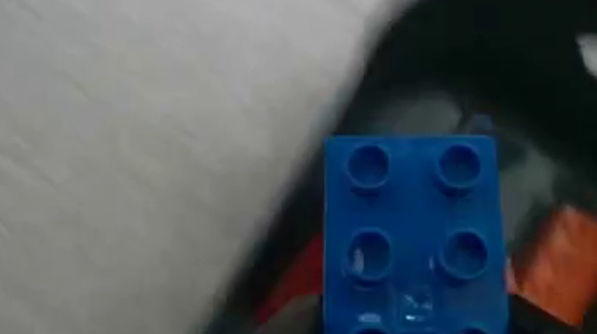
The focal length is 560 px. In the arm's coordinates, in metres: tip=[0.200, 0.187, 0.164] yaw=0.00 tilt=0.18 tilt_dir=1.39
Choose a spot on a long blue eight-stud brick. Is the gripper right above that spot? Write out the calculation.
Long blue eight-stud brick: pixel (412, 322)
Going straight down, the gripper lands at: (417, 317)
Offset right in the picture: about -0.002 m
Offset up in the picture: about 0.004 m
Picture right, in the arm's axes = (cos(yaw), sin(yaw)) = (cos(0.00), sin(0.00)) = (1.000, 0.000)
Picture up, in the arm's axes = (-sin(yaw), cos(yaw)) = (0.000, 1.000)
Move = offset right * picture right + offset up * picture up = -0.002 * (1.000, 0.000) + 0.004 * (0.000, 1.000) = (-0.002, 0.004) m
Goal = tip + move = (0.200, 0.187) + (-0.002, 0.004) = (0.198, 0.191) m
Distance to move = sqrt((-0.002)^2 + 0.004^2) = 0.004 m
Lined up (within 0.02 m)? 0.004 < 0.02, so yes
